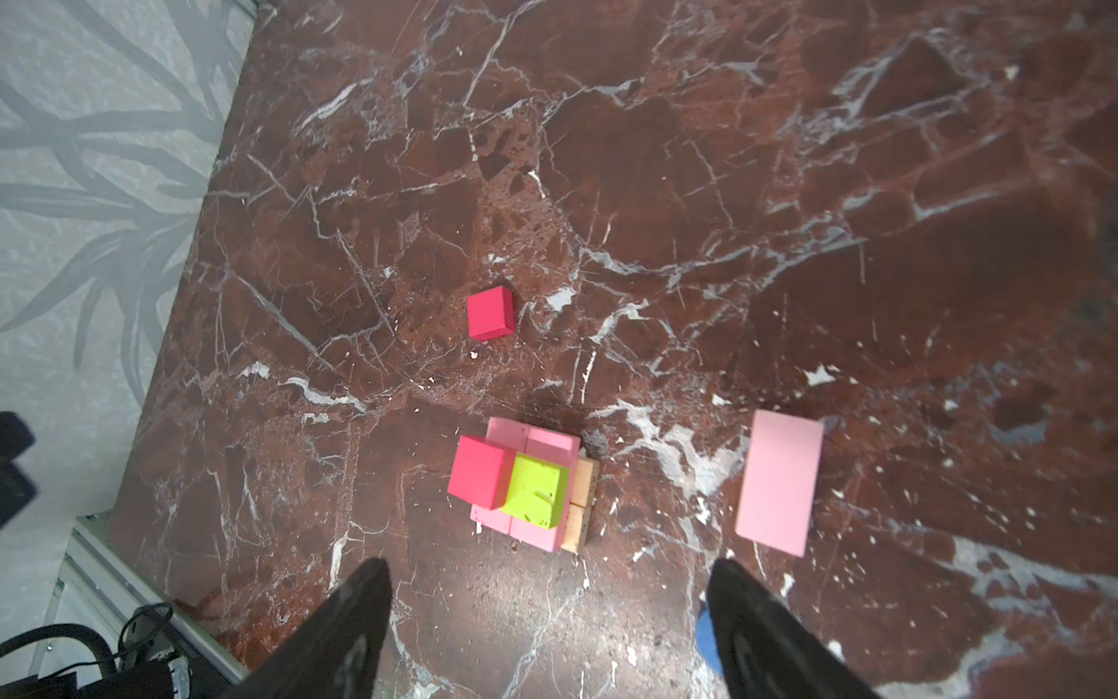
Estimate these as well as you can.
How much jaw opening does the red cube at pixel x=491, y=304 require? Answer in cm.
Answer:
approx. 3cm
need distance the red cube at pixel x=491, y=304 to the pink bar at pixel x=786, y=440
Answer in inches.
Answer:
approx. 8in
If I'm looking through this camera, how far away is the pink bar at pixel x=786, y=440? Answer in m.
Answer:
approx. 0.19m
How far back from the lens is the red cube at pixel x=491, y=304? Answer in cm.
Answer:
approx. 28cm
